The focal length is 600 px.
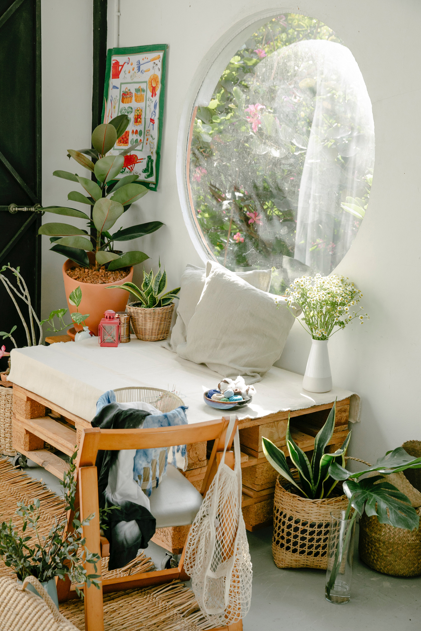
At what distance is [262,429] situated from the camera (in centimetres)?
244

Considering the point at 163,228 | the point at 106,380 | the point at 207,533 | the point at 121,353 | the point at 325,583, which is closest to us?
the point at 207,533

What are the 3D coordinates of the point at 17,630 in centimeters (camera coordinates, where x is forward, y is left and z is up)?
(167, 54, -88)

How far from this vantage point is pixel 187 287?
3225mm

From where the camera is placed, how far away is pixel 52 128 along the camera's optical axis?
409cm

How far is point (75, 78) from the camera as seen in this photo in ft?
13.5

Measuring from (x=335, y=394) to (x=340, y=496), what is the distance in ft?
1.58

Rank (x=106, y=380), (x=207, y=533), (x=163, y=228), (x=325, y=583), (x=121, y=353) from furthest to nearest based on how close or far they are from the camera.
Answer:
(x=163, y=228) → (x=121, y=353) → (x=106, y=380) → (x=325, y=583) → (x=207, y=533)

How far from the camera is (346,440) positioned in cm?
244

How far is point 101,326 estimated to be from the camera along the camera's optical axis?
3246 millimetres

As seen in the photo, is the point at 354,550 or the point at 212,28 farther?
the point at 212,28

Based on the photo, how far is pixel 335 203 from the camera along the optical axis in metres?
2.83

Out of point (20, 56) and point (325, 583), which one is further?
point (20, 56)

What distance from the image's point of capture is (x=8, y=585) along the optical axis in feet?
5.65

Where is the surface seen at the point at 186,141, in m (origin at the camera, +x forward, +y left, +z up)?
(3.60, 0.14, 1.04)

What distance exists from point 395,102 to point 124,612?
7.27 feet

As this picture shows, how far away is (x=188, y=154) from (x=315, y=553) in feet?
7.69

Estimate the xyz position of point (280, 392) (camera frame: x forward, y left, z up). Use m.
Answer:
(2.69, -0.32, -0.34)

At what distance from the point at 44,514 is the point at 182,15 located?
280 cm

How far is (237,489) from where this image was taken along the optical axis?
181 centimetres

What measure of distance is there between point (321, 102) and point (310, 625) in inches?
87.8

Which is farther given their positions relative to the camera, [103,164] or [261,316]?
[103,164]

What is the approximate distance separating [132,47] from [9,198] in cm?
125
